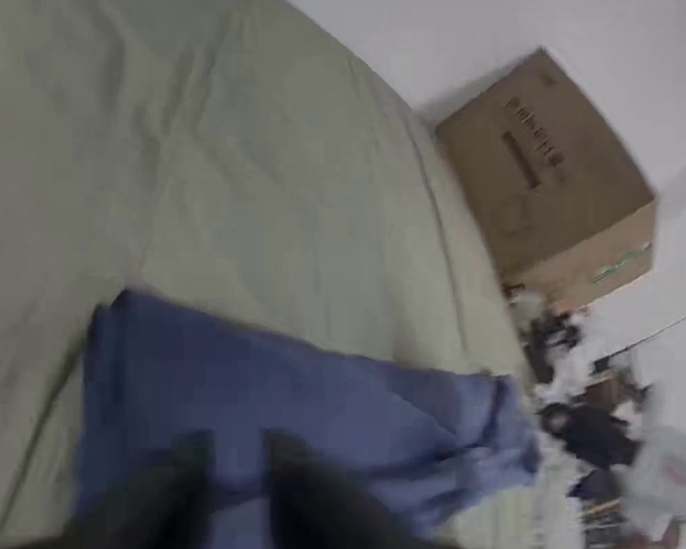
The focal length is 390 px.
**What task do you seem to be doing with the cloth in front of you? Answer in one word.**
Folding

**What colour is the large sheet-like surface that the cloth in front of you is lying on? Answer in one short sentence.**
The surface is a pale green-beige colour.

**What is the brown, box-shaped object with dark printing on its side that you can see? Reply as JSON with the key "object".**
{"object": "cardboard box"}

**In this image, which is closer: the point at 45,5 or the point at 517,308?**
the point at 45,5

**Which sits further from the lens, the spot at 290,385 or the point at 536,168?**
the point at 536,168

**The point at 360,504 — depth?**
~7.4 centimeters

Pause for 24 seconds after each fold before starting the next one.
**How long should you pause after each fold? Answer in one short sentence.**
I should pause for 24 seconds after each fold.

